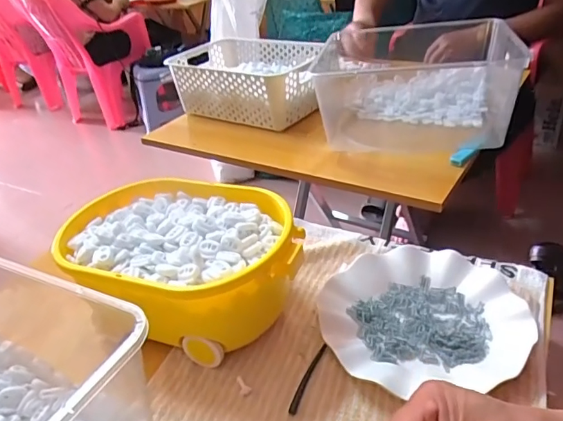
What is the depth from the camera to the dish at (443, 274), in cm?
45.3
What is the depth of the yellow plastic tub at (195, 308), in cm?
48.2
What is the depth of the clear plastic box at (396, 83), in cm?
81.4
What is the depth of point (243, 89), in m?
0.916
